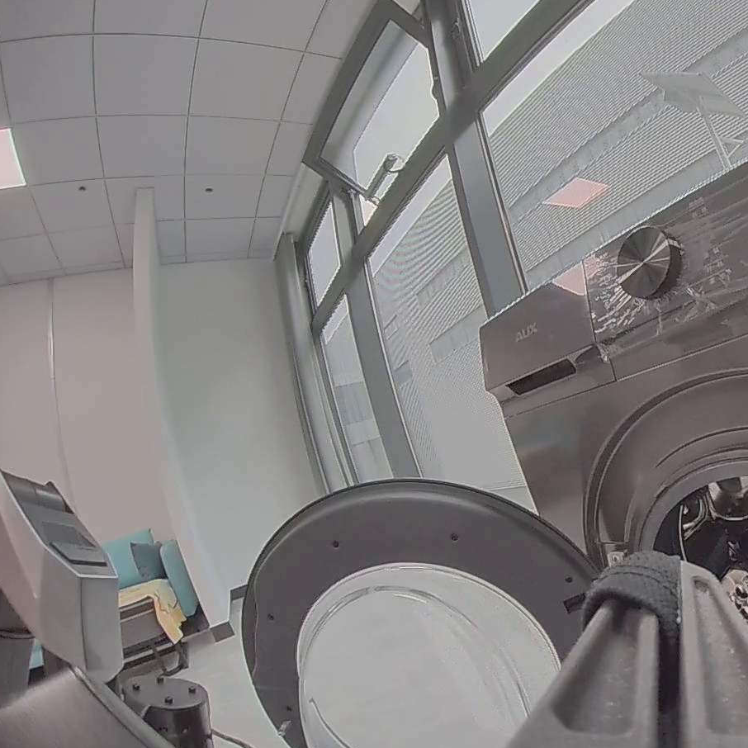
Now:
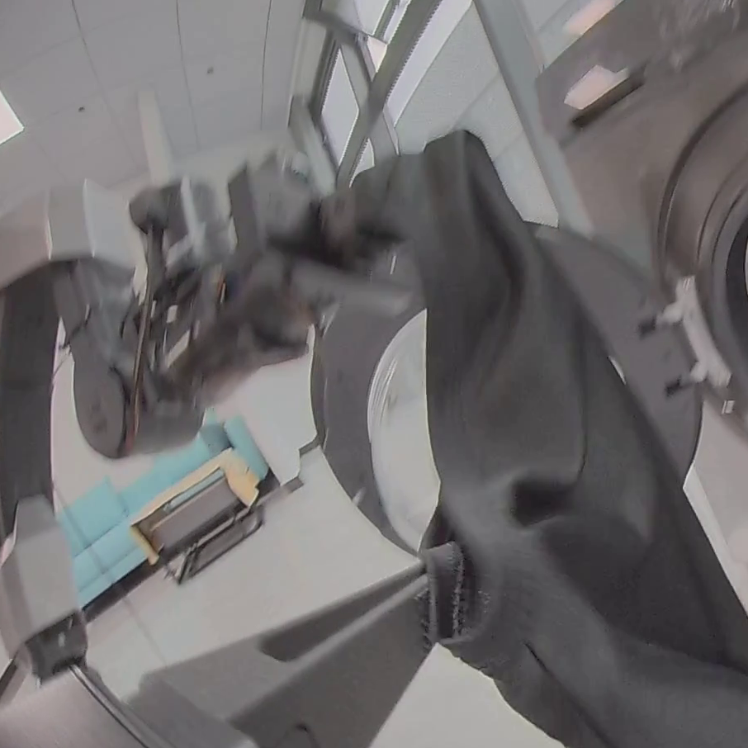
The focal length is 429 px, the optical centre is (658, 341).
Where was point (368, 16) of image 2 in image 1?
[362, 174]
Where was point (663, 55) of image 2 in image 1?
[592, 348]
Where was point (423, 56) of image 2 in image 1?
[404, 222]
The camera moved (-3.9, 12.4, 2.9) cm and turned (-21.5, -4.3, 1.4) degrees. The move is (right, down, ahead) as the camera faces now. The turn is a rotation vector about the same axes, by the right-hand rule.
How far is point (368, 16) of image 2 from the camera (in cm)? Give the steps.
Same point in image 1: (362, 174)
Lens distortion: too large to triangulate
Depth ≈ 192.2 cm
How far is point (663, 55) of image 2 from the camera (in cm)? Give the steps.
Same point in image 1: (592, 348)
Lens distortion: too large to triangulate
Depth ≈ 35.1 cm
